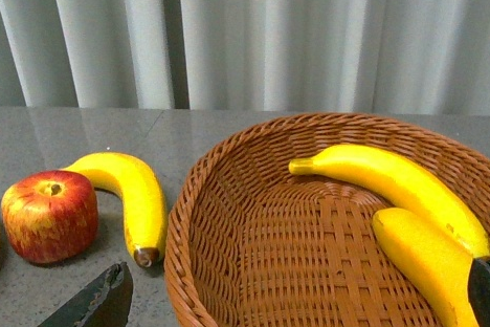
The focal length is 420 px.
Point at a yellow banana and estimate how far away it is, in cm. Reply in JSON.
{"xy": [392, 175], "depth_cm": 37.2}
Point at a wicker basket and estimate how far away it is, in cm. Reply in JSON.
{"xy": [289, 299], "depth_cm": 28.6}
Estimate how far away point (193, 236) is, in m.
0.28
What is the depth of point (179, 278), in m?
0.23
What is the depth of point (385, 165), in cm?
38.2
